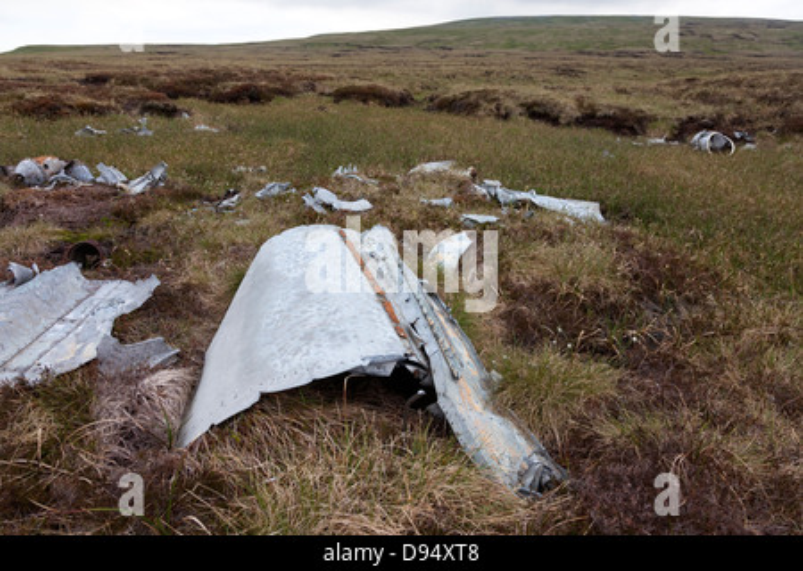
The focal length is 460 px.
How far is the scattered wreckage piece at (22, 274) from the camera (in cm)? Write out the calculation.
Endpoints: (8, 271), (39, 271)
Actual span ≈ 27.1 cm
Span in the image = 39 - 8 = 31 px
Depth = focal length × actual span / span in the image = 460 × 27.1 / 31 = 402.1 cm
